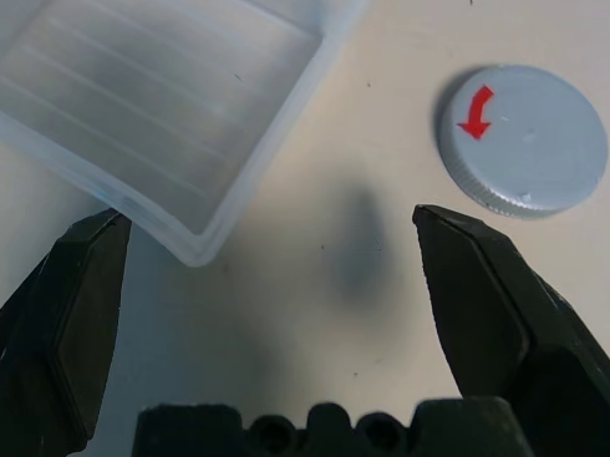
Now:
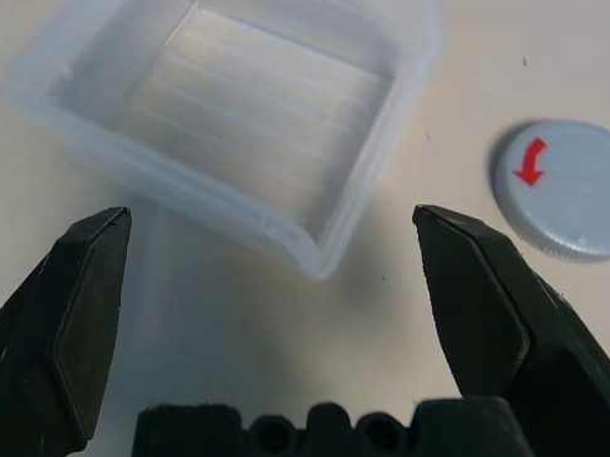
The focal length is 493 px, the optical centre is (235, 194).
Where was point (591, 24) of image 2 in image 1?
out of view
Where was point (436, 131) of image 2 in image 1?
[377, 79]
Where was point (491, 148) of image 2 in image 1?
[436, 98]
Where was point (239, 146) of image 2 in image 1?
[158, 100]
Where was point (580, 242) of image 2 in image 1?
[526, 198]
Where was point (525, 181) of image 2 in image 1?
[471, 134]
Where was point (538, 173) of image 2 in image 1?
[484, 125]
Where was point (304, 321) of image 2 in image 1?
[235, 299]
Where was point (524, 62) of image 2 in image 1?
[470, 1]
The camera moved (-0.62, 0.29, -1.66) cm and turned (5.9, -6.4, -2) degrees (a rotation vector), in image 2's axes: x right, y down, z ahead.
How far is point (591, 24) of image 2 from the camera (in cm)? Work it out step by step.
Same point in image 1: out of view, so can't triangulate
Depth by eye ≈ 16.0 cm
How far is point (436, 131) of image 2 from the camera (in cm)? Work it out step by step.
Same point in image 1: (377, 79)
Lens distortion: small
Corrected for the turn = (377, 79) rotated by (-5.9, 6.4, 2) degrees = (439, 134)
Disparity in x = 439 - 436 = 3 px, too small to triangulate
Depth by eye ≈ 14.5 cm
